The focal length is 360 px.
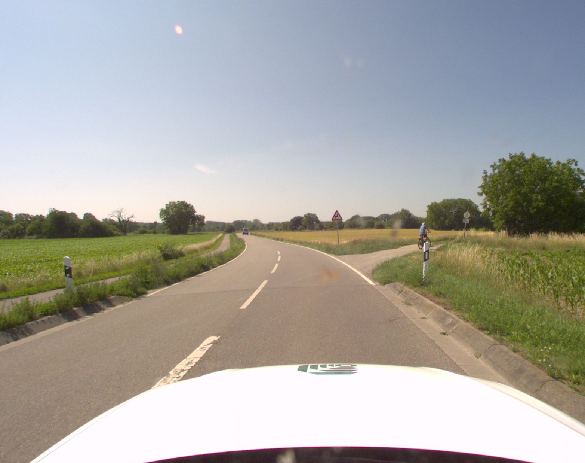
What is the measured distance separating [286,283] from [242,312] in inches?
140

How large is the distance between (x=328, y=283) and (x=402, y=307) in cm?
350

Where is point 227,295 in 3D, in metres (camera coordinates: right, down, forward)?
(-1.55, 1.55, 9.02)

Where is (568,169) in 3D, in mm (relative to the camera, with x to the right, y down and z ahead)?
(34820, -7687, 42806)

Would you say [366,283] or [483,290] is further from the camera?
[366,283]

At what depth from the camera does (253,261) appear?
66.9ft

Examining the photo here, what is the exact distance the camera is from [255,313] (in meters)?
6.91

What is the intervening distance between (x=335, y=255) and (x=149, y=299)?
41.7 feet

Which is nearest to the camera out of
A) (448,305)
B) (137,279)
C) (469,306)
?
(469,306)

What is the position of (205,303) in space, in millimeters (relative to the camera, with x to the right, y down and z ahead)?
(-1885, 1562, 8177)

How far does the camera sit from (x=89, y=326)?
23.2ft

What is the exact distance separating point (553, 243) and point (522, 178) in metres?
20.5

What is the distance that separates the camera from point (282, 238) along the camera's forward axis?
57.2 meters

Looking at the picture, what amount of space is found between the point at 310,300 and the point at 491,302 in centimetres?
352

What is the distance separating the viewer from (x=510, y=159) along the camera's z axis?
4317 centimetres

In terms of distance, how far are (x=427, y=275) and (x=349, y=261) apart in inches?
280

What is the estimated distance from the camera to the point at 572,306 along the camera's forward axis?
7.85 metres

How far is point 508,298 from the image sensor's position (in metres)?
6.30

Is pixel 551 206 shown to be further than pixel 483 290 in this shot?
Yes

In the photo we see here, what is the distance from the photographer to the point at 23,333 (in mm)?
6495

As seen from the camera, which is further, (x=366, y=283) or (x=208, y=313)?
(x=366, y=283)

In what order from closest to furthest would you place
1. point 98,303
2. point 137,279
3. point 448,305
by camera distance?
point 448,305 → point 98,303 → point 137,279

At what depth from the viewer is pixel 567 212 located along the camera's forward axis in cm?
3870
